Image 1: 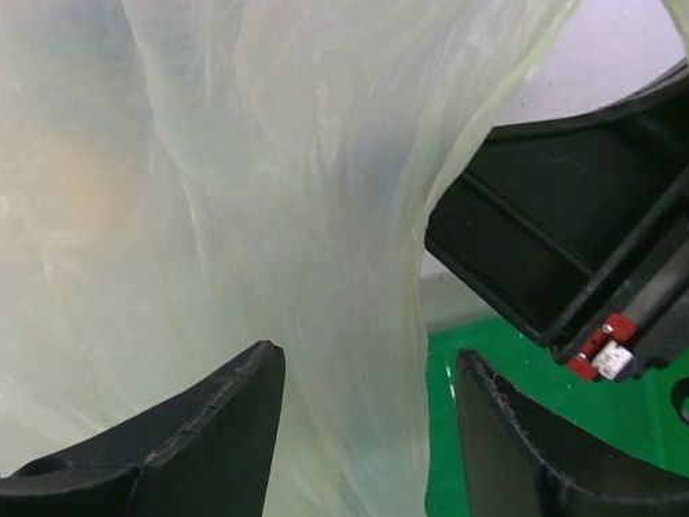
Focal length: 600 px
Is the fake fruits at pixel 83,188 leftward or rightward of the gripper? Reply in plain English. Left!
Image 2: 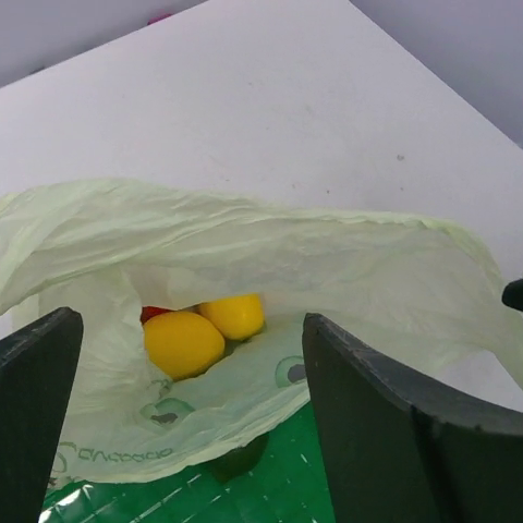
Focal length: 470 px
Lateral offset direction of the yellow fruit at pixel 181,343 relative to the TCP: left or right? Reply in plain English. My answer: left.
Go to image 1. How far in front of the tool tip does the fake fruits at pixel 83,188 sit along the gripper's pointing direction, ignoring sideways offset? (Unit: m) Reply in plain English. 0.158 m or so.
